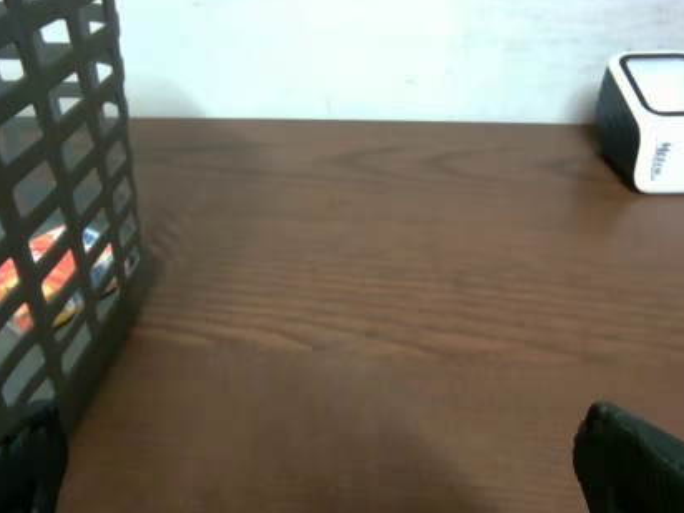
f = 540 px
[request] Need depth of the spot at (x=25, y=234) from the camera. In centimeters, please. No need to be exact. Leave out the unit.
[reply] 20
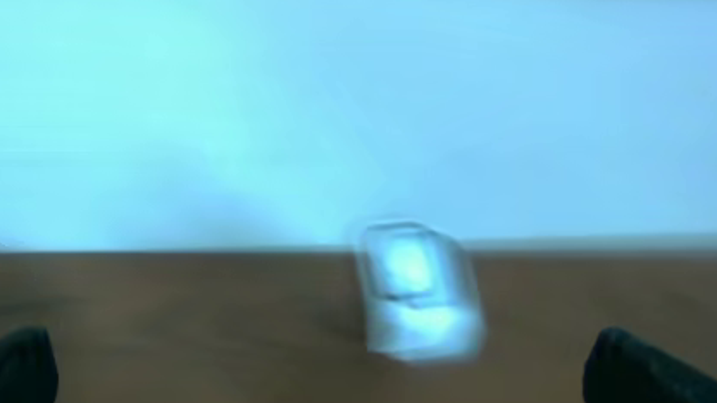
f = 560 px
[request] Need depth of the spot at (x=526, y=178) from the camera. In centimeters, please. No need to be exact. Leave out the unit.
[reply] 66
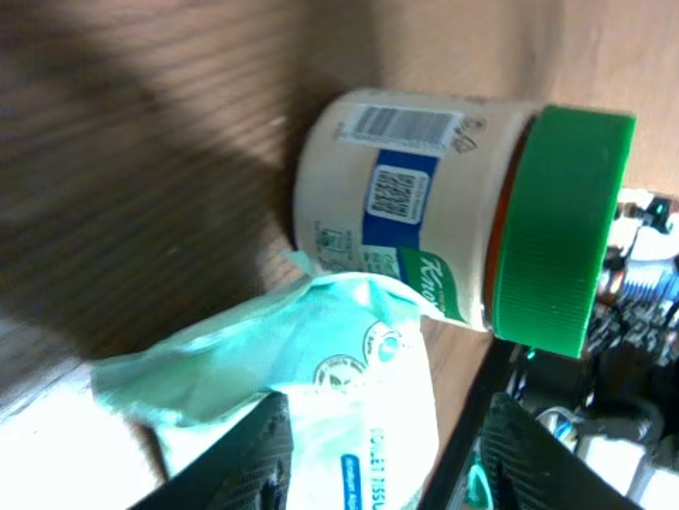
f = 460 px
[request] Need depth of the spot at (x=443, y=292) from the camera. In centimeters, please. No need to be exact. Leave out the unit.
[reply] 11
